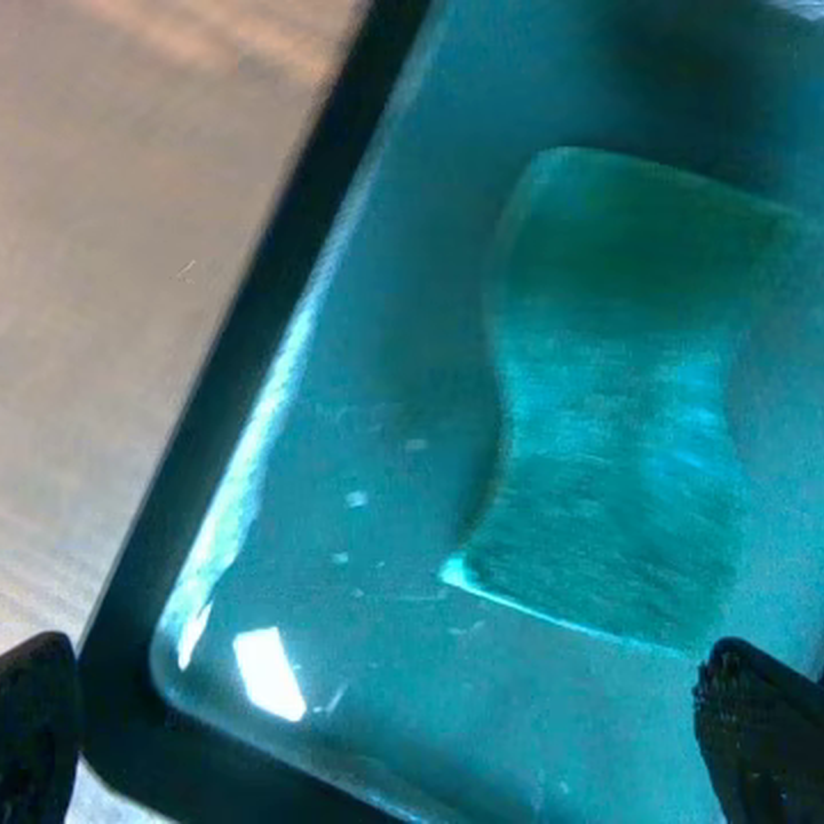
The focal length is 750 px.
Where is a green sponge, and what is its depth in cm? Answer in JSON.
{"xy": [614, 436], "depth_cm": 17.9}
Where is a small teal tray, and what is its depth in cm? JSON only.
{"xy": [337, 495], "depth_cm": 21.3}
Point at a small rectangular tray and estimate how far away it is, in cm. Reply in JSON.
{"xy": [337, 571], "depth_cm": 21.4}
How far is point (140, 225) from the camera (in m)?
0.220
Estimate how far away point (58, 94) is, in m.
0.221
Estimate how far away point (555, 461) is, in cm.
18.1
